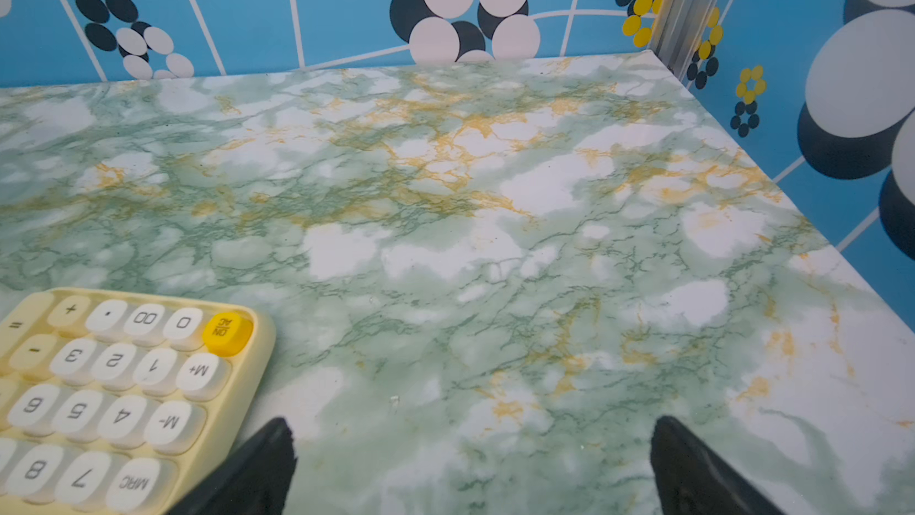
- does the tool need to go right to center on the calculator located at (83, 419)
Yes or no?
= No.
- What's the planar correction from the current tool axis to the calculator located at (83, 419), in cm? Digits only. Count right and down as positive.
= (-14.3, 3.8)
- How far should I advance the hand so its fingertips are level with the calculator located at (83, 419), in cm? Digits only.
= 3.5
